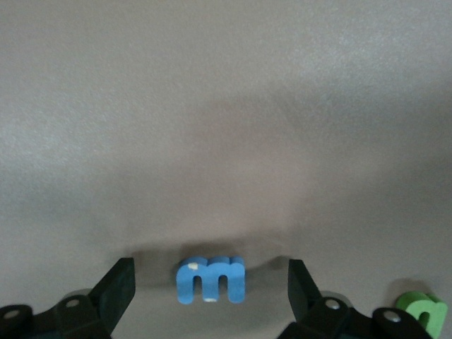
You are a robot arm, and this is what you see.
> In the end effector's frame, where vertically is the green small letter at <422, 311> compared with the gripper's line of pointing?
down by 1.3cm
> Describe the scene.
Two black gripper fingers reach in from the bottom edge over a plain, grayish surface with soft shadows. A blue letter m sits between them, and a green letter is partly visible at the lower right.
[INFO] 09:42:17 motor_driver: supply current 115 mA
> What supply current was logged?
The logged supply current was 115 mA.
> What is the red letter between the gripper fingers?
It's blue, not red: a letter m.
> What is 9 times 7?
It's 63.
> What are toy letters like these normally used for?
They are normally used to help children learn the alphabet and spell words.
